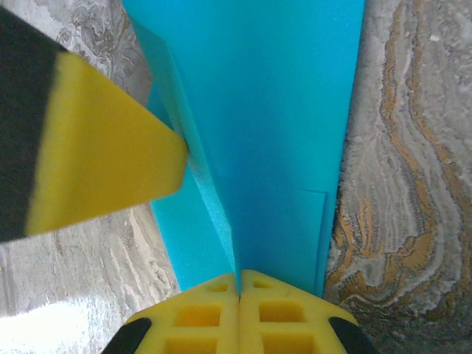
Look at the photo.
Q1. Does the paper near (280, 104) lie closer than 3 cm to the tips of the claw? Return a boolean.
A1. false

